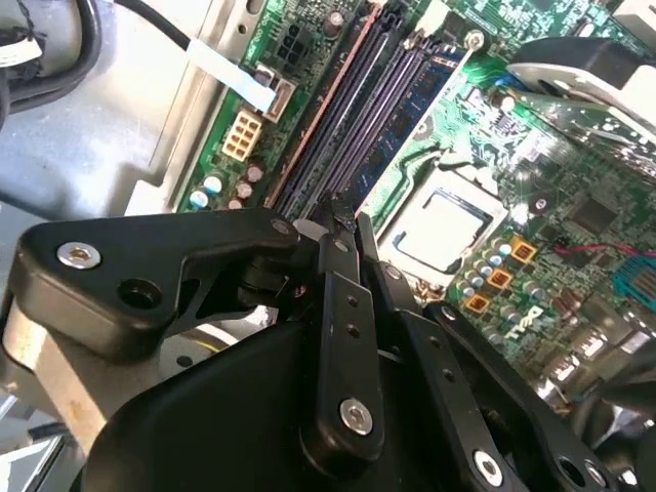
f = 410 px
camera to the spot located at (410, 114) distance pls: It's roughly 16.3 centimeters from the lens.
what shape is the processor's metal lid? It's roughly square with flat sides.
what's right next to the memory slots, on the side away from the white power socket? The square CPU with a silver metal lid is next to them.
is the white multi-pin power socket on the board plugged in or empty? Empty, nothing plugged in
